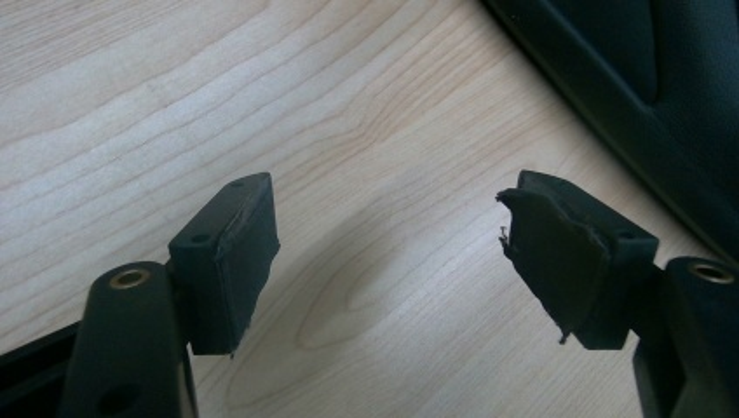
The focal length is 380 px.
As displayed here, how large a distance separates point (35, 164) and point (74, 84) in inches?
1.23

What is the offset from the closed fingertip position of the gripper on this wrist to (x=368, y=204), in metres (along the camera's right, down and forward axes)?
(-0.005, 0.003, 0.044)

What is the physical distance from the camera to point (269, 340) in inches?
5.30

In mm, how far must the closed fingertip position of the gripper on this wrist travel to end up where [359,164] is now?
48

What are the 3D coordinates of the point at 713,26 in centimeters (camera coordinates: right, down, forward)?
(14.8, -7.9, 16.3)

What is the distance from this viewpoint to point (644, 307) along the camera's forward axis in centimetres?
7.4

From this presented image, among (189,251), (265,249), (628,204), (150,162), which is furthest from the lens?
(628,204)

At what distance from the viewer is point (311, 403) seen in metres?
0.134

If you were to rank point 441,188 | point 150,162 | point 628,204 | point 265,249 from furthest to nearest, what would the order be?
point 628,204 → point 441,188 → point 150,162 → point 265,249

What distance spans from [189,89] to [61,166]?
5.0 cm

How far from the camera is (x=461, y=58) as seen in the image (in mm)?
173

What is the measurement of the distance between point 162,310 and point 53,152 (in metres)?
0.106

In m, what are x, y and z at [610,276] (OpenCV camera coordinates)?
(0.047, 0.013, 0.073)

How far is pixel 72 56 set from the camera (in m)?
0.136

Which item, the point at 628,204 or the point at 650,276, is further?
the point at 628,204

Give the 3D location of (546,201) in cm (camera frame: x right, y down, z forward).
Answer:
(4.2, -0.2, 9.0)

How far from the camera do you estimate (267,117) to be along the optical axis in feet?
0.486

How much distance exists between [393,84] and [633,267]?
0.119m

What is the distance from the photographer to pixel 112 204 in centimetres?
13.1

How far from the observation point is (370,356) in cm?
14.1

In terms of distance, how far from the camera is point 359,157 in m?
0.154

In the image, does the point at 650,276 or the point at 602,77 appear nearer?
the point at 650,276

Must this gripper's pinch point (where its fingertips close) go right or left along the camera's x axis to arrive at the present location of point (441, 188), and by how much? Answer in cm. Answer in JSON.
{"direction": "right", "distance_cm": 2.6}

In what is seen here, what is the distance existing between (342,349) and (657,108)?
0.165 metres

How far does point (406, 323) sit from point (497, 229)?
0.184 feet

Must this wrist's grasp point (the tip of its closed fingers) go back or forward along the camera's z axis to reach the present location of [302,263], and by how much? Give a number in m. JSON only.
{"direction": "forward", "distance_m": 0.034}

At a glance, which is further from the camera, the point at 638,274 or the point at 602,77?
the point at 602,77
